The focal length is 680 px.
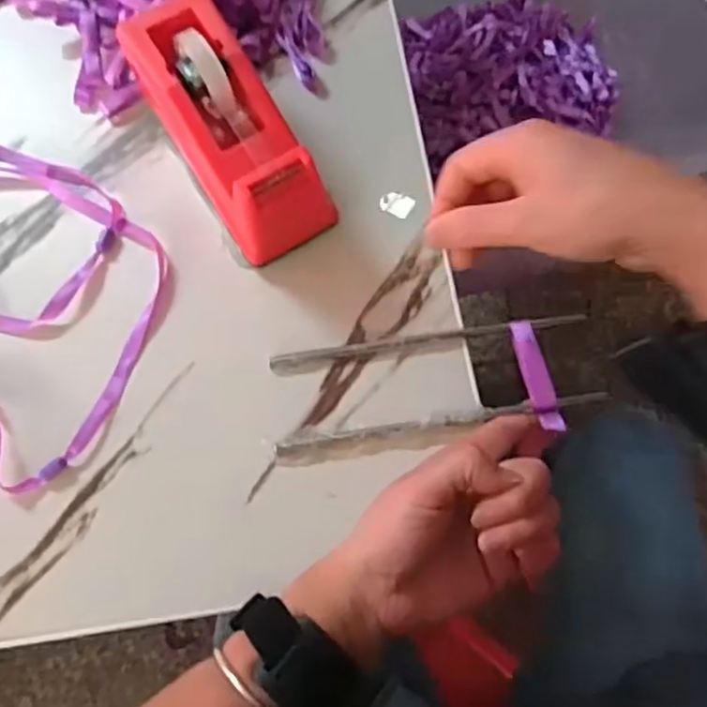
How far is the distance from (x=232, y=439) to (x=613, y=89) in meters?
0.680

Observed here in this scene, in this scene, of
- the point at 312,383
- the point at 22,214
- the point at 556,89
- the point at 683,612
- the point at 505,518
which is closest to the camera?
the point at 505,518

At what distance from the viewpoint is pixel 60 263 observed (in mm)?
412

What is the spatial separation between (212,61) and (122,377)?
182mm

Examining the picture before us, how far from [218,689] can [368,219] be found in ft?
0.876

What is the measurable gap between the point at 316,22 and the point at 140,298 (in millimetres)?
227

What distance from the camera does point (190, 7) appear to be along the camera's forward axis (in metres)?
0.388

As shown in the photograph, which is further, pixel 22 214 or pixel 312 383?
pixel 22 214

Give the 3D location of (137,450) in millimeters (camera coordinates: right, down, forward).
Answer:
(-120, 54, 375)

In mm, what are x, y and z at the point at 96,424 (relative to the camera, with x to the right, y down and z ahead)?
(-143, 39, 376)

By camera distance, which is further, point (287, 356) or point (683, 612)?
point (683, 612)

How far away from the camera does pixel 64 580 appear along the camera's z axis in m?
0.350

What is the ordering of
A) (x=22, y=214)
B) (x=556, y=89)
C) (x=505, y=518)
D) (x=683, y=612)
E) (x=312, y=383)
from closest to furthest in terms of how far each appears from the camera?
(x=505, y=518) → (x=312, y=383) → (x=22, y=214) → (x=683, y=612) → (x=556, y=89)

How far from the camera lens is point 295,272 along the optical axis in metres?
0.408

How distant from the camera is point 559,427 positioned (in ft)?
1.203

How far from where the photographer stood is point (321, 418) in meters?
0.377

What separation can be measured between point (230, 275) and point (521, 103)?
541mm

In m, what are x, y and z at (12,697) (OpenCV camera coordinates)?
(-0.506, 0.510, 1.002)

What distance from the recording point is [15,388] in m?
0.384

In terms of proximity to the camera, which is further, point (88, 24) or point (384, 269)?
point (88, 24)

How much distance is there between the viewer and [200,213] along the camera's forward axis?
42.4 cm

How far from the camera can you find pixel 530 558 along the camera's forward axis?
1.070 ft

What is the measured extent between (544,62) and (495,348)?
0.475 m
